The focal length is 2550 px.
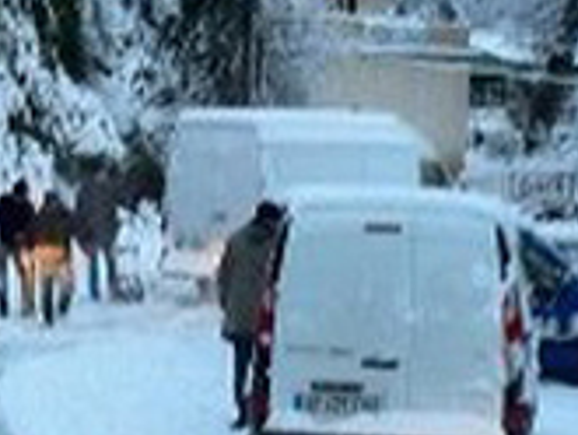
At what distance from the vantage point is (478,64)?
53803 millimetres

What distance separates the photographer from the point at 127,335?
88.7ft

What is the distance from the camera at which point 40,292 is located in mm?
29340

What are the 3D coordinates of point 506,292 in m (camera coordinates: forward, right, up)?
(15.36, 1.31, -0.45)

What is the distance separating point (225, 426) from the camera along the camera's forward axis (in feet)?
60.9

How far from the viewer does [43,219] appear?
1151 inches

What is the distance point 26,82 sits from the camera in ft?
130

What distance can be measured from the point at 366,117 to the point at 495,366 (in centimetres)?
1797

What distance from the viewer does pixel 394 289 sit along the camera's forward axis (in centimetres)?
1538

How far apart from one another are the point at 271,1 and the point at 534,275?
23763 millimetres

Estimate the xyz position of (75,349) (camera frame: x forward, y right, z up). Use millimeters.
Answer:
(24950, -2094, -1287)

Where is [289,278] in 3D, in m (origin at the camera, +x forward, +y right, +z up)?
(15.51, 0.00, -0.37)

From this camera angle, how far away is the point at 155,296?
34.0 metres

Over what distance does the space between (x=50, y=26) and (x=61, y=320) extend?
13.1m

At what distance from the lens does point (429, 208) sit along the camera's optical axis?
15589 mm
